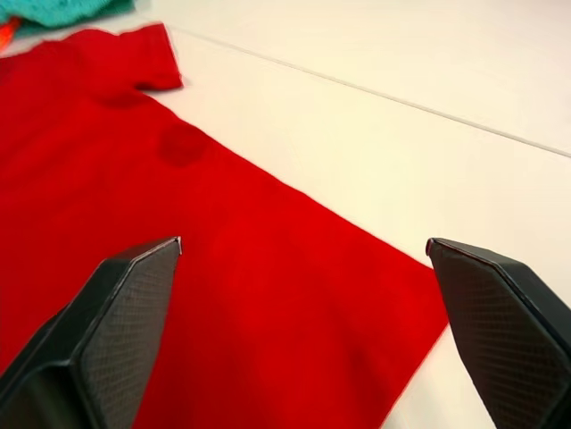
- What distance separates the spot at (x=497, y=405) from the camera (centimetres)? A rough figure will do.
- 7 centimetres
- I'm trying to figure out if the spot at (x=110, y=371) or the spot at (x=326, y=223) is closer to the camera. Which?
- the spot at (x=110, y=371)
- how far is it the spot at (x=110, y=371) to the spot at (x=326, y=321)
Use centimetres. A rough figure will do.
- 11 centimetres
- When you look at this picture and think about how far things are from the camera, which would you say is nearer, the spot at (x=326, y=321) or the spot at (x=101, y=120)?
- the spot at (x=326, y=321)
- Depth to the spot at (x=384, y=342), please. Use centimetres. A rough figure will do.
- 15 centimetres
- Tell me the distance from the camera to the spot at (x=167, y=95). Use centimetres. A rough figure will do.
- 29 centimetres
